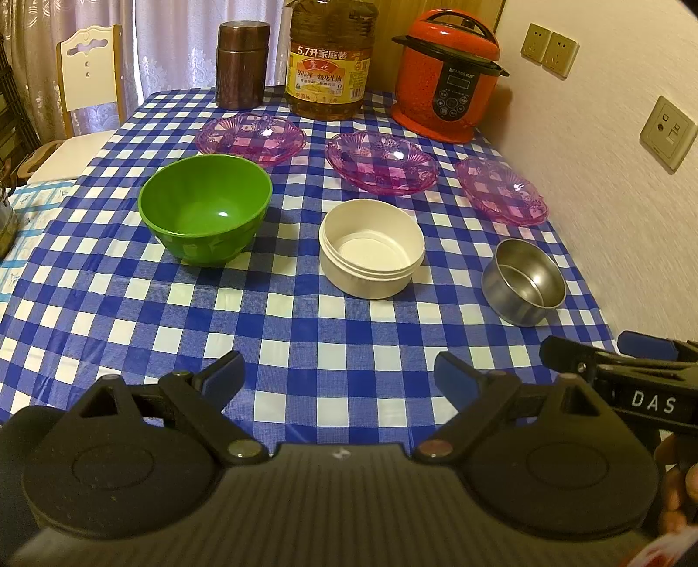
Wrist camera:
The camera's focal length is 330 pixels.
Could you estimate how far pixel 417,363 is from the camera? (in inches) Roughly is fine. 12 inches
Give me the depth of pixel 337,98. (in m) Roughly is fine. 0.58 metres
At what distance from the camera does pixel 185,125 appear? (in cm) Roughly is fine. 55 centimetres
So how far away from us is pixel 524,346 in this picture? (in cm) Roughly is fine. 34 centimetres
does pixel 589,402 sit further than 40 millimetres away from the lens yep
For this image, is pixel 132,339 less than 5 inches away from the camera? nope
